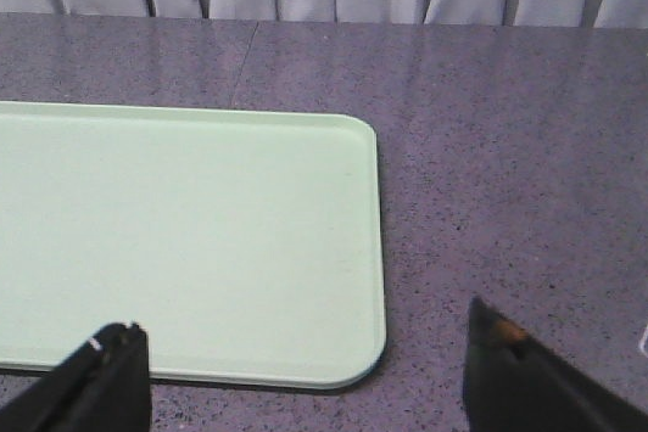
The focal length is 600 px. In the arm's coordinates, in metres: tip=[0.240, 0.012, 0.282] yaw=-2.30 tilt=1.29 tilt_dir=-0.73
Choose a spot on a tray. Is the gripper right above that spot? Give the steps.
Tray: pixel (217, 229)
Spot straight below the gripper: below the image
Offset right in the image: about -0.060 m
Offset up in the image: about 0.239 m
Image right, in the arm's axes = (cos(yaw), sin(yaw)) = (cos(-2.30), sin(-2.30)) = (-0.666, -0.746)
Image up, in the arm's axes = (-sin(yaw), cos(yaw)) = (0.746, -0.666)
Move = offset right * image right + offset up * image up = -0.060 * (-0.666, -0.746) + 0.239 * (0.746, -0.666) = (0.218, -0.114) m
Goal = tip + move = (0.240, 0.012) + (0.218, -0.114) = (0.458, -0.102) m
Distance to move = sqrt(0.218^2 + (-0.114)^2) = 0.246 m
Lined up (within 0.02 m)? 0.246 >= 0.02, so no
